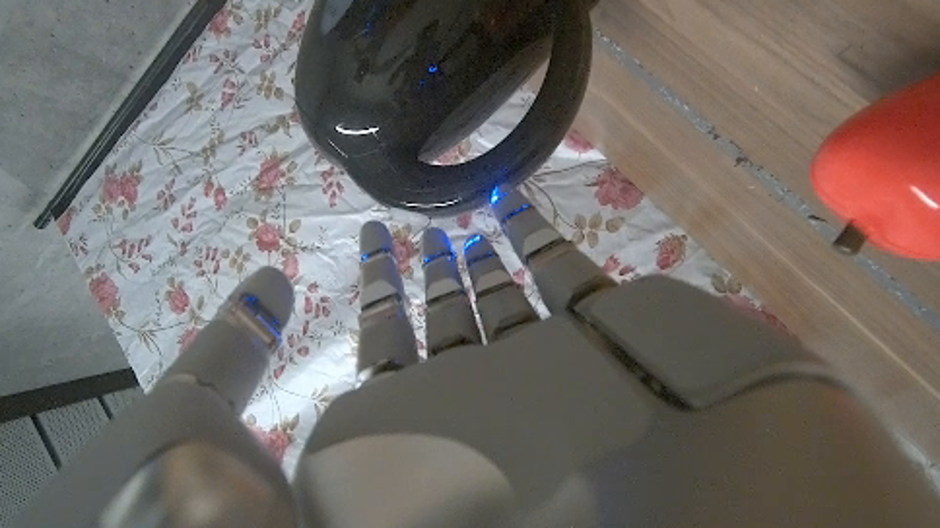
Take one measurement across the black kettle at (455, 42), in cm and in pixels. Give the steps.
Real span: about 17.7 cm
Endpoints: (310, 19), (590, 64)
Span in the image = sqrt((590 - 310)^2 + (64 - 19)^2) = 284 px
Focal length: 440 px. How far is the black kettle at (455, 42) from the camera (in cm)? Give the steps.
Distance = focal length * real span / span in the image = 440 * 17.7 / 284 = 27.4 cm
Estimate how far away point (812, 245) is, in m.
0.323
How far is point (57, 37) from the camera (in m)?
0.776
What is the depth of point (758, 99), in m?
0.251
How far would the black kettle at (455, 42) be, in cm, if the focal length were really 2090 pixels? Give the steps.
Distance = focal length * real span / span in the image = 2090 * 17.7 / 284 = 130.3 cm
